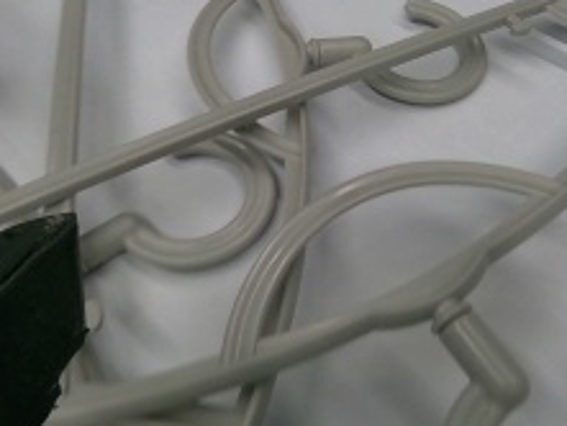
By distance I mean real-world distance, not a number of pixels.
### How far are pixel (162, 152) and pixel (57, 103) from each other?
approx. 63mm

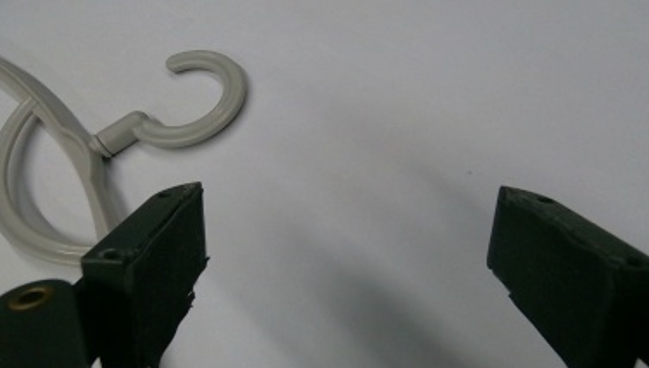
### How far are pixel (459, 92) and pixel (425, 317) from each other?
approx. 107mm

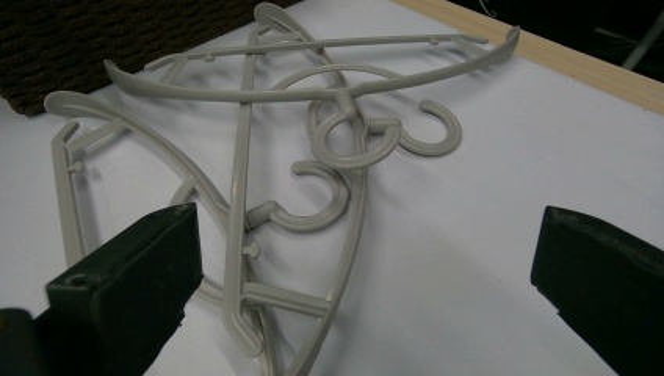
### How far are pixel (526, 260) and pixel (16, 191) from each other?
approx. 385mm

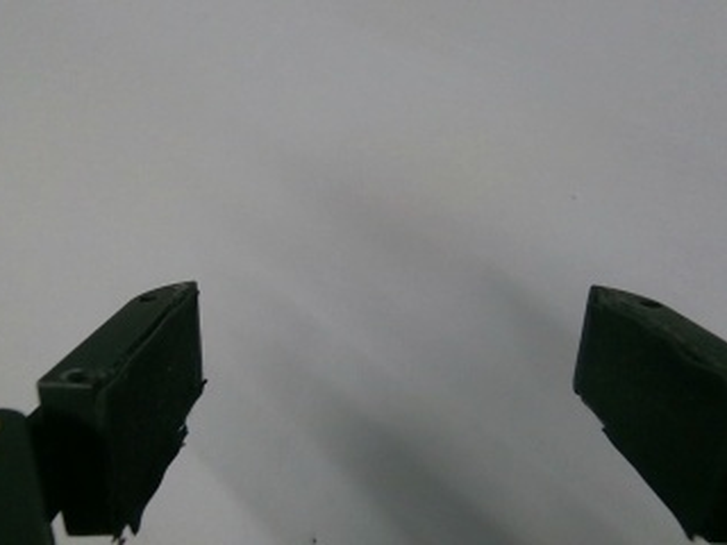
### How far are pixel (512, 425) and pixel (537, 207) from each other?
approx. 75mm

